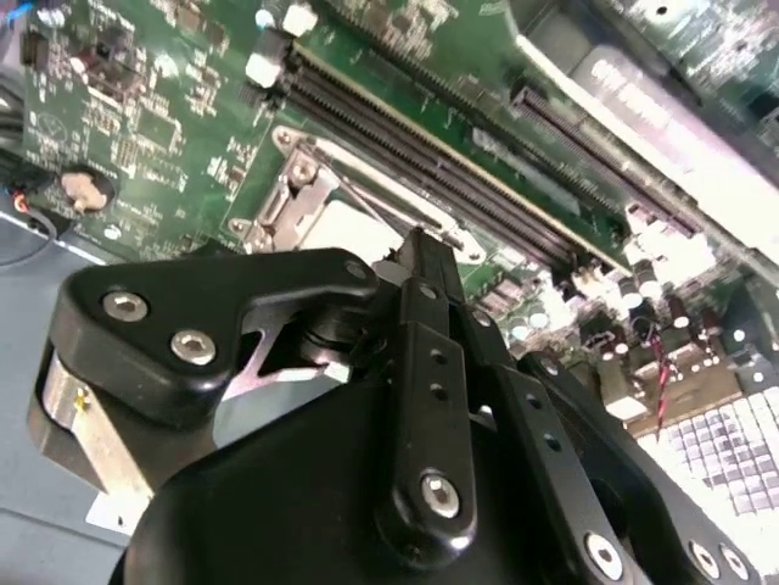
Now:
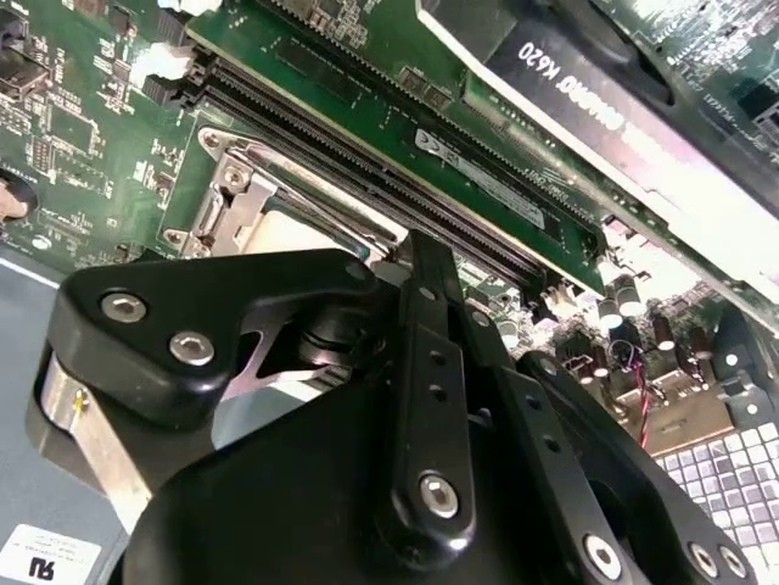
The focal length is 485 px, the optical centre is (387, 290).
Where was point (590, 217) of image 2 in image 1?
[616, 207]
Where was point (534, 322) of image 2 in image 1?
[565, 300]
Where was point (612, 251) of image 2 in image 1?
[635, 237]
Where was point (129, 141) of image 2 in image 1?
[208, 140]
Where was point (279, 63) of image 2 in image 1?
[364, 72]
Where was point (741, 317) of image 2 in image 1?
[749, 296]
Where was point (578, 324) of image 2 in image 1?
[601, 305]
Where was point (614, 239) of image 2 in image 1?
[636, 226]
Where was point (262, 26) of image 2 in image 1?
[348, 40]
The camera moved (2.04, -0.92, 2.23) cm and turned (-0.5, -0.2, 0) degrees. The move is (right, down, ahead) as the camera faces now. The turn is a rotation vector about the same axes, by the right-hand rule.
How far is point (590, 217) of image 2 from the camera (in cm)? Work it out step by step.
Same point in image 1: (616, 207)
Lens distortion: small
Without the rotation = (616, 207) rotated by (0.5, 0.2, 0) degrees = (618, 202)
Disparity in x = 618 − 590 = 28 px
Pixels from centre = 618 − 387 = 231 px
Depth = (focal length × move right − pixels from centre × move ahead) ÷ disparity = (485 × 2.04 − 231 × 2.23) ÷ 28 = (989.4 − 515.13) ÷ 28 = 474.27 ÷ 28 = 16.9 cm
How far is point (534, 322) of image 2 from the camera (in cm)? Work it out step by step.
Same point in image 1: (565, 300)
Lens distortion: small
Without the rotation = (565, 300) rotated by (0.5, 0.2, 0) degrees = (567, 296)
Disparity in x = 567 − 534 = 33 px
Pixels from centre = 567 − 387 = 180 px
Depth = (focal length × move right − pixels from centre × move ahead) ÷ disparity = (485 × 2.04 − 180 × 2.23) ÷ 33 = (989.4 − 401.4) ÷ 33 = 588 ÷ 33 = 17.8 cm
